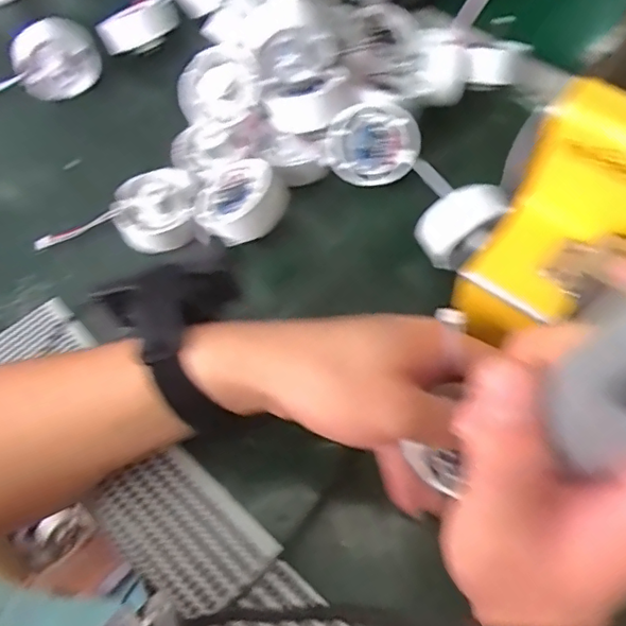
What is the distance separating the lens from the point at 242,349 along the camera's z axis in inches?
10.44

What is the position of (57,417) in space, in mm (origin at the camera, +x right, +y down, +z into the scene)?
(-120, 49, 283)

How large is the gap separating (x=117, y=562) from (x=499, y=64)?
83.0 cm

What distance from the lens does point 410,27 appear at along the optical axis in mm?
444

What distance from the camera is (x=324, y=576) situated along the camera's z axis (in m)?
0.306

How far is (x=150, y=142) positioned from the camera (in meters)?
0.595

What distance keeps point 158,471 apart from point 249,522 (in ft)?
0.193

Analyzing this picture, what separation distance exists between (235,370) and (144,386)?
0.153 ft

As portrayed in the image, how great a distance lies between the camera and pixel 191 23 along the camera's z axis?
0.500 metres

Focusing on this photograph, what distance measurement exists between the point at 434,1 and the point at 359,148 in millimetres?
217

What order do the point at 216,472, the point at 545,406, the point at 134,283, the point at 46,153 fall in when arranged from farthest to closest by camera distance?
the point at 46,153, the point at 216,472, the point at 134,283, the point at 545,406

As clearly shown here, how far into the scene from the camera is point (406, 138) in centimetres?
38.9

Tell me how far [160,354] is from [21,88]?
342 millimetres

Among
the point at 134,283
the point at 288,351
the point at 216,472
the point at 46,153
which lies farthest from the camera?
the point at 46,153

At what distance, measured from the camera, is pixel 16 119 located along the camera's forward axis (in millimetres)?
523

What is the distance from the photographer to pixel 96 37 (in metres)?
0.470

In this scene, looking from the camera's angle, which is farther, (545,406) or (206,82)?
(206,82)

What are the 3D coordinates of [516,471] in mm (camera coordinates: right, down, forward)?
(54, 42, 159)

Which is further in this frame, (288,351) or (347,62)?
(347,62)

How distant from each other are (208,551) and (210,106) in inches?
11.62

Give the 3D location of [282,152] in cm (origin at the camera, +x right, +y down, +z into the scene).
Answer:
(-2.2, -11.5, 41.9)

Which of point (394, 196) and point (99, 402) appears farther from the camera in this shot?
point (394, 196)

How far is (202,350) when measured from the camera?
26.8 centimetres
